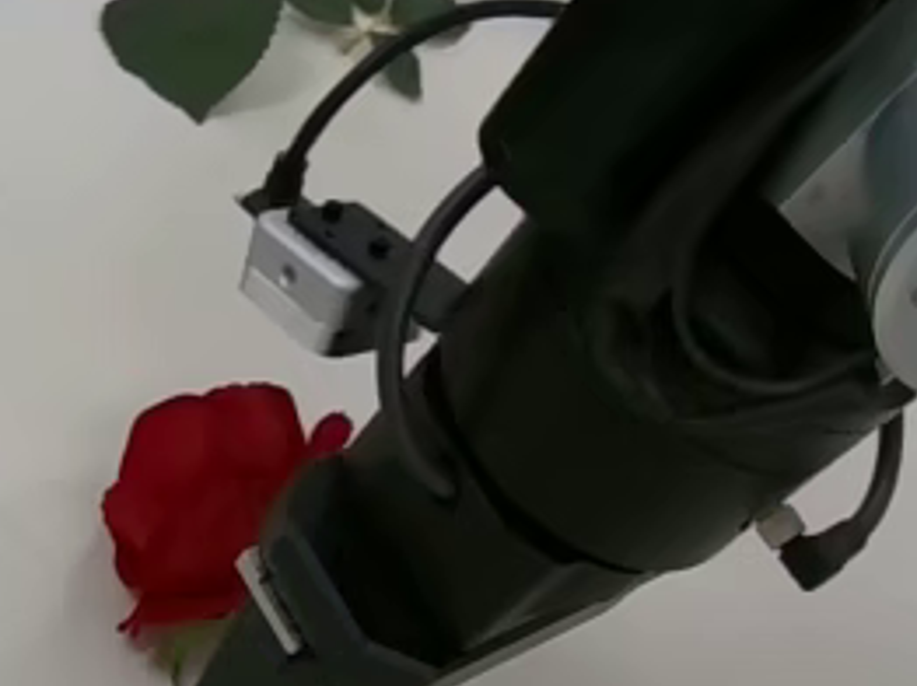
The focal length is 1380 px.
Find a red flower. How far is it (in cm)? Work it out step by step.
Location: (183, 505)
Opposite edges: (137, 589), (269, 387)
Size in the image = √((269 − 137)² + (589 − 387)²) = 241 px
Physical size ≈ 7.3 cm
Depth = focal length × physical size / size in the image = 1380 × 7.3 / 241 = 41.8 cm
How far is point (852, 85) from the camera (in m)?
0.220
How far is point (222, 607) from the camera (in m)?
0.415
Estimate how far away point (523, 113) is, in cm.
24.6
